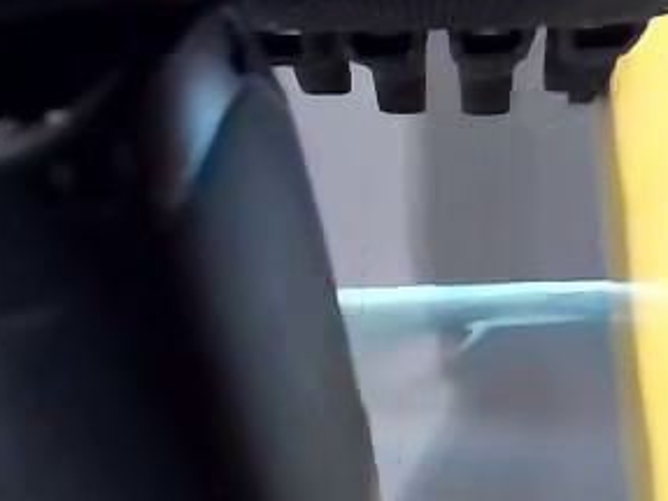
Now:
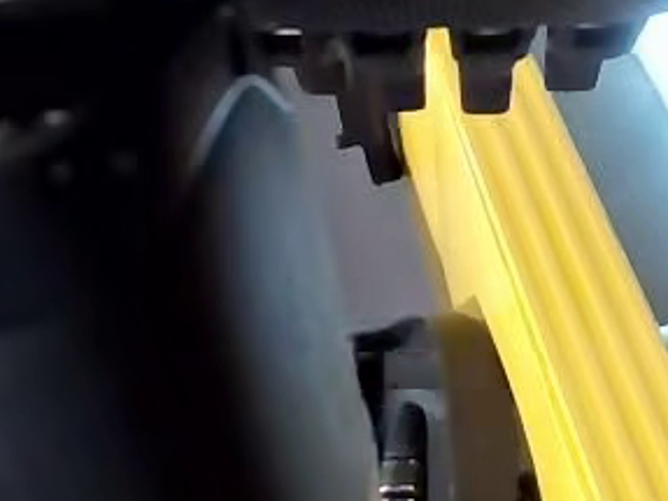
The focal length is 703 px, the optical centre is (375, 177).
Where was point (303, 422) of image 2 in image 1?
on the gripper
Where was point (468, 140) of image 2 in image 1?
out of view
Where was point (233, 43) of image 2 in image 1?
on the gripper
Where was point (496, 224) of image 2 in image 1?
out of view
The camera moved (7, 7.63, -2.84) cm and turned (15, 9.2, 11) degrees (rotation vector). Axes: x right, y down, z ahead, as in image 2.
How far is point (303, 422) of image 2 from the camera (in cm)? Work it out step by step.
In image 1: it moves with the camera, so can't triangulate
Depth ≈ 6.4 cm
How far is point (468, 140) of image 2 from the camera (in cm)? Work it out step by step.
In image 1: out of view, so can't triangulate
Depth ≈ 30.2 cm
